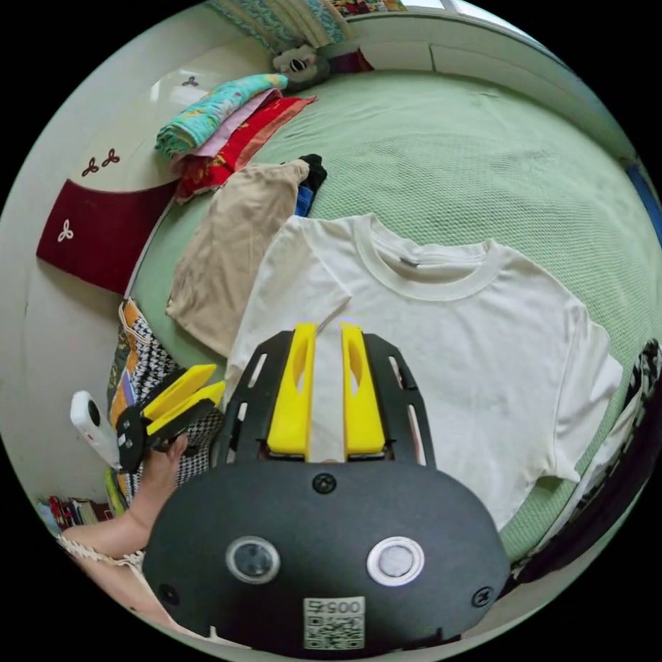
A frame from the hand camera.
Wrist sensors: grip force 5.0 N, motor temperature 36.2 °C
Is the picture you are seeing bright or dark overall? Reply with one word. Bright
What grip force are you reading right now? My grip force reading is 5.0 N.
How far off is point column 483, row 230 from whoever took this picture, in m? 0.185
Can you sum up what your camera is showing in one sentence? A gripper with yellow fingers is held over a white t-shirt laid out on a green bed, with other clothes and fabrics around it.
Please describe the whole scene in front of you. I see a bed with a light green textured cover, seen through a round fisheye view, with a white t-shirt spread out on it and a beige garment beside it. Folded teal, pink and red fabrics lie farther back. In the foreground is a black gripper with yellow fingers, and at the left a person's hand holds a similar device.
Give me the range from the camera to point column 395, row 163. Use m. 0.244
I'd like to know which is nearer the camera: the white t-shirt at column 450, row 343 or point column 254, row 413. point column 254, row 413
